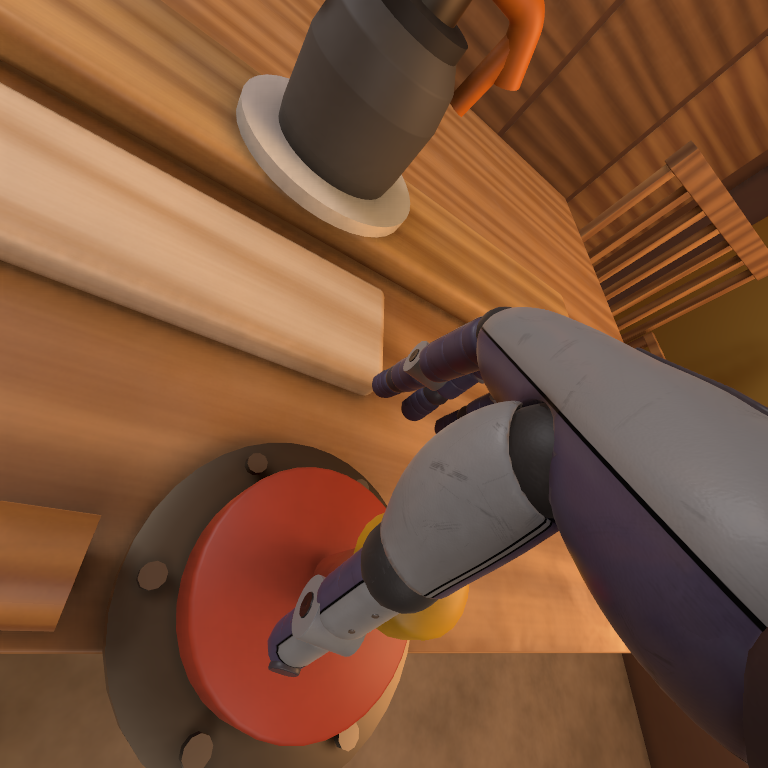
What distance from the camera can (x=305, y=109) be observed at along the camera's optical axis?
1.033 ft

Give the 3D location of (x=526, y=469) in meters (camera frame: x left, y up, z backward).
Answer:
(-0.028, -0.017, -0.077)

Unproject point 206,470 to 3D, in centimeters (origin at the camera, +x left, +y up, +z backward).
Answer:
(9.8, -4.8, -21.5)

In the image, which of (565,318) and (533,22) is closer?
(565,318)

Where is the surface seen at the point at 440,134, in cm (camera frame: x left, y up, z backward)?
(-10.7, 47.5, -73.9)

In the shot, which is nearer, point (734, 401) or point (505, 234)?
point (734, 401)

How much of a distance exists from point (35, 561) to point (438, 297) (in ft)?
1.267

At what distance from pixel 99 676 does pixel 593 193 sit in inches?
95.05

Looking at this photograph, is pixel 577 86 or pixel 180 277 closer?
pixel 180 277

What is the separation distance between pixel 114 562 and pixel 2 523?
5.7cm

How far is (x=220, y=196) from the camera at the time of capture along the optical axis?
333 millimetres

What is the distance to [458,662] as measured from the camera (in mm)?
1147

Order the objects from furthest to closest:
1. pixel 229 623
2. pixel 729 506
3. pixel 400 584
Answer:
pixel 229 623, pixel 400 584, pixel 729 506

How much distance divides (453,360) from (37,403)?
0.208 meters

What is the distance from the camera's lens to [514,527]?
79mm

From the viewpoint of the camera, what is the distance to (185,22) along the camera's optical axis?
0.354m

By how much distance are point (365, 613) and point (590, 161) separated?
217.5 centimetres

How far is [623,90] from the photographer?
1526 mm

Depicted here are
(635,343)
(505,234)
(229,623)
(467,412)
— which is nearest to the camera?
(229,623)

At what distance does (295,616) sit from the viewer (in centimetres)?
12.5

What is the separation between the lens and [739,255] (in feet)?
3.792

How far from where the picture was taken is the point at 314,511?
20.1cm

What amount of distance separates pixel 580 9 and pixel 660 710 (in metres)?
2.527
